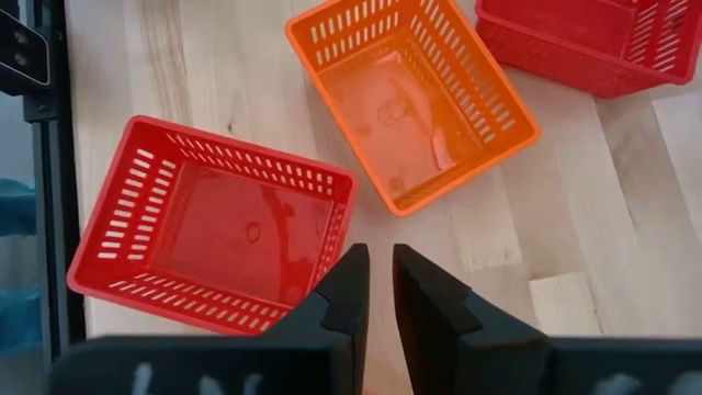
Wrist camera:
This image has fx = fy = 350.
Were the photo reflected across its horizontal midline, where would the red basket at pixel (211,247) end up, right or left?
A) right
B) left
B
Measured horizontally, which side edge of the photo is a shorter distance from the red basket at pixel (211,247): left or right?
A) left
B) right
A
